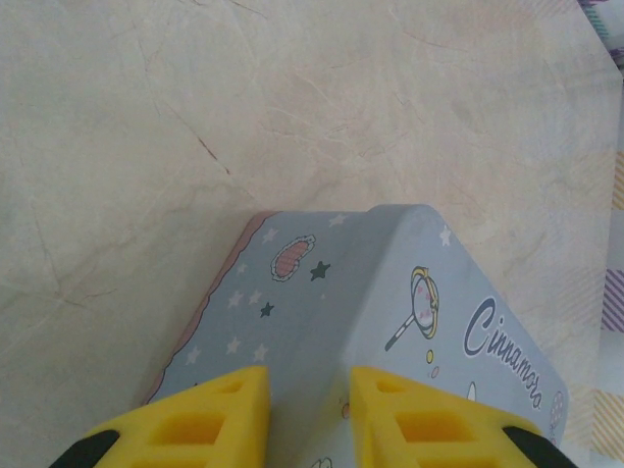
1. Which one is more in the foreground, the surface at [39, 319] or the surface at [526, 11]?
the surface at [39, 319]
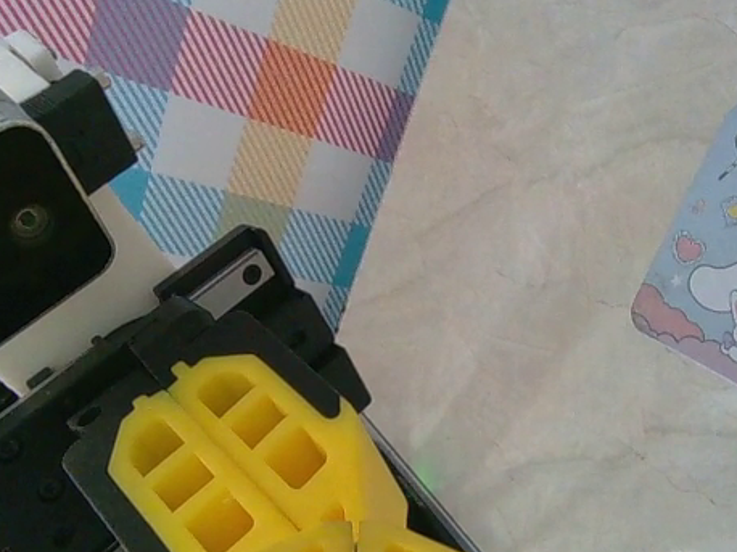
2. Which one is more in the foreground, the surface at [427, 436] or the surface at [86, 359]?
the surface at [86, 359]
